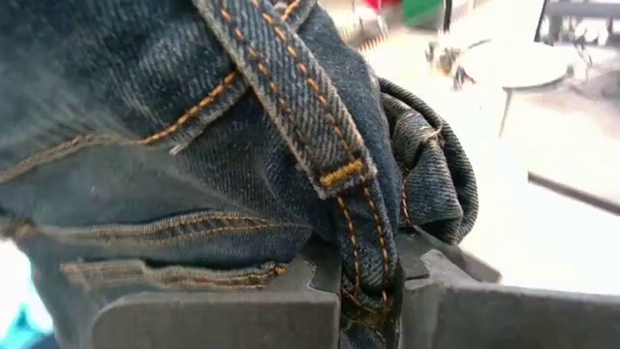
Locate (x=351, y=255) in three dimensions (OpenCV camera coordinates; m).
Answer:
(0.010, 0.021, 0.081)

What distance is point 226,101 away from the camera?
3.24 inches

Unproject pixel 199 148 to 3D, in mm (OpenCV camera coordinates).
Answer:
(-32, -8, 89)

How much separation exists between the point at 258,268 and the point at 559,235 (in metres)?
1.708

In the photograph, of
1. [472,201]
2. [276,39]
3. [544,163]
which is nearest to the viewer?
[276,39]

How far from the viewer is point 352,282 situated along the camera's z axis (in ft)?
0.265

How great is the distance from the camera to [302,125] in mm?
76

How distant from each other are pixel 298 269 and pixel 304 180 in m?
0.024

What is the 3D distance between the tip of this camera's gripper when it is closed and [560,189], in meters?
1.911

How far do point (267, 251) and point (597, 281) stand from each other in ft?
5.351

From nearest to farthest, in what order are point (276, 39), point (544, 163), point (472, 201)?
point (276, 39)
point (472, 201)
point (544, 163)

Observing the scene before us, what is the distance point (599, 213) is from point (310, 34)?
1.884 metres

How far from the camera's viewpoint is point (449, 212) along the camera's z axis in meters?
0.099

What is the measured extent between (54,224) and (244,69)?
0.104 metres

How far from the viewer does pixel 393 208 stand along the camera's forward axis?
0.276 ft

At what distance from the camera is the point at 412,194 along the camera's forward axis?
10.2 cm

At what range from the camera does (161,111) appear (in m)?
0.087

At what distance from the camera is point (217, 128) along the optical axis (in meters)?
0.086

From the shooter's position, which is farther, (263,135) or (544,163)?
(544,163)

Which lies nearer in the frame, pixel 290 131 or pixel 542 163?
pixel 290 131

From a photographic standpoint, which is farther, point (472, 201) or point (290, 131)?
point (472, 201)

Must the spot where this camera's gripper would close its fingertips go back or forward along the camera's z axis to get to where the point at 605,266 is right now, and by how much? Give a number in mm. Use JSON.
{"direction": "forward", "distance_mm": 1136}

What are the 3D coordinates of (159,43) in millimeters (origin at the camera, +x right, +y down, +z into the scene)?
(-40, -34, 81)

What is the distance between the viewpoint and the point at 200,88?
82mm

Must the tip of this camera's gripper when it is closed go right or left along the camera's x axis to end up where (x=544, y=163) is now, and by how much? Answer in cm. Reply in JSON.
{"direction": "right", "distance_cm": 127.3}

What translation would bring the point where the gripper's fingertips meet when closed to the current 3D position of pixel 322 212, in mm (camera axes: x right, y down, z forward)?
(-8, -9, -25)
